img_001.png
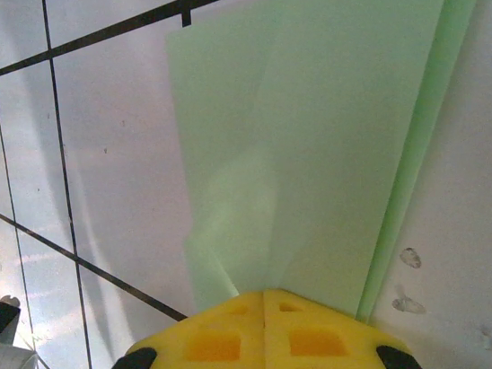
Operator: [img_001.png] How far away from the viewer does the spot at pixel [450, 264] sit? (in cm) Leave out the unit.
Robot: 6.2
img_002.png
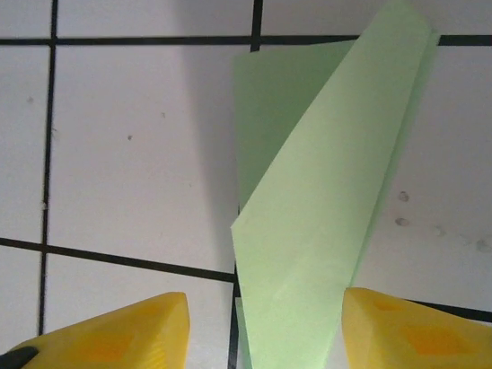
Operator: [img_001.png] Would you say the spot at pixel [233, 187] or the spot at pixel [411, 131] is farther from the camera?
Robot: spot at pixel [233, 187]
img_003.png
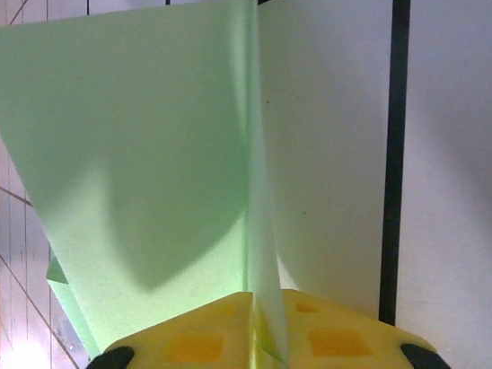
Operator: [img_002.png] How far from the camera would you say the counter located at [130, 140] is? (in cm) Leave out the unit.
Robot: 16.1
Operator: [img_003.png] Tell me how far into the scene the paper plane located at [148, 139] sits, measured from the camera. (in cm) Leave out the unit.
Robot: 10.4
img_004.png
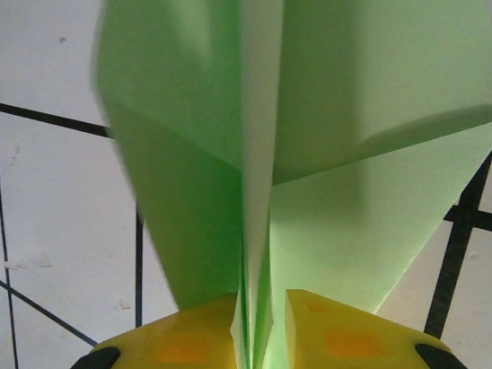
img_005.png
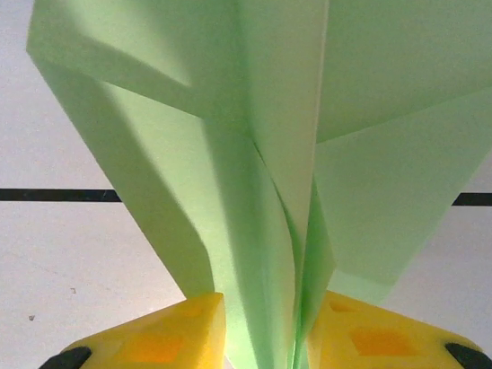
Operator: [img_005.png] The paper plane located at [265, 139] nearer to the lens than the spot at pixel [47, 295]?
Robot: yes
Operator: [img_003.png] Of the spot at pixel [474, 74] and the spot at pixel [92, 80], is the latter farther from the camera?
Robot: yes
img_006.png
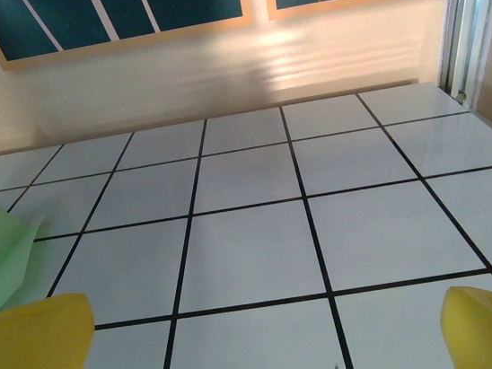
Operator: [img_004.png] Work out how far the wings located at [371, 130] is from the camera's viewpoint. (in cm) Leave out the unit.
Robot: 8.1
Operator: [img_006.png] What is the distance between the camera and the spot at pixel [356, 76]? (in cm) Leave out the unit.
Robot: 47.7
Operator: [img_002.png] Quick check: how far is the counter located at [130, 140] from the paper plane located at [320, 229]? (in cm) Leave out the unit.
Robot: 9.3
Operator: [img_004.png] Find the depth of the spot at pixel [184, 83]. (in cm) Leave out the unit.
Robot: 10.6
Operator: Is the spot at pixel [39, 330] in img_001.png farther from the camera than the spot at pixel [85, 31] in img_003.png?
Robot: yes
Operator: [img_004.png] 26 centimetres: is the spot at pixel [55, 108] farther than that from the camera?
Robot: no
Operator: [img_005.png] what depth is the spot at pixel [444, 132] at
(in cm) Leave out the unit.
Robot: 9.2
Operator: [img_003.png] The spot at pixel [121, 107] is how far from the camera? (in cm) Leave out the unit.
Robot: 9.9
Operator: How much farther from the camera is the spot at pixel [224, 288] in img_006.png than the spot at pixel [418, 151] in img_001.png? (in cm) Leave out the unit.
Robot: 17.8
